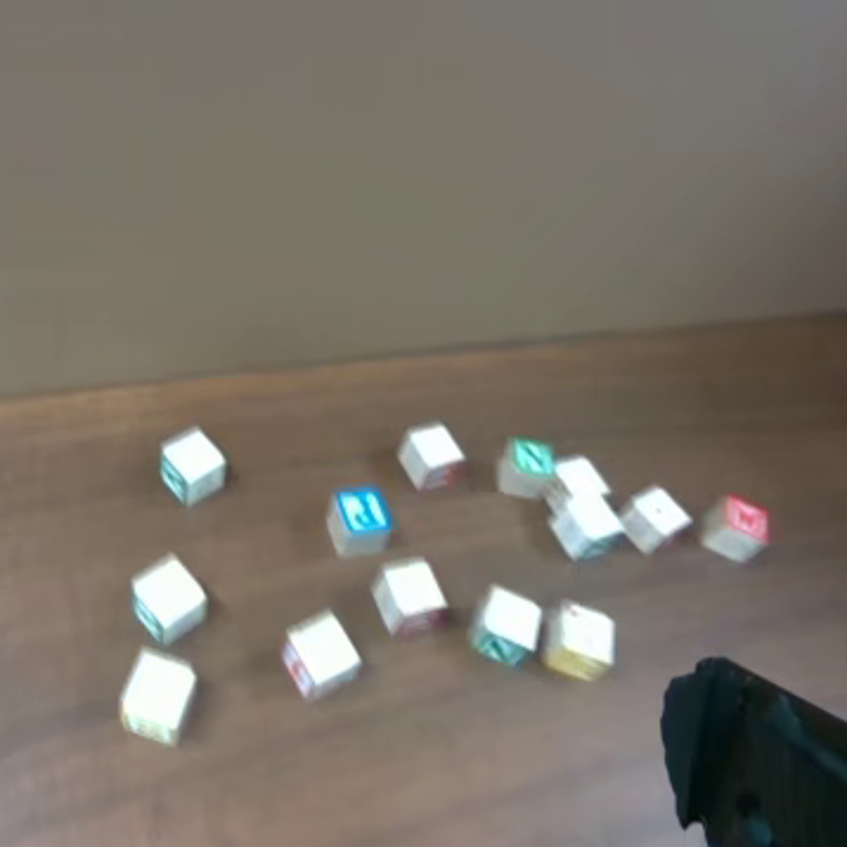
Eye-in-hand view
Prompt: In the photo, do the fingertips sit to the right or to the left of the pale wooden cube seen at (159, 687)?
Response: Right.

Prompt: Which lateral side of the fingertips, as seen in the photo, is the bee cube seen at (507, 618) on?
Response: Right.

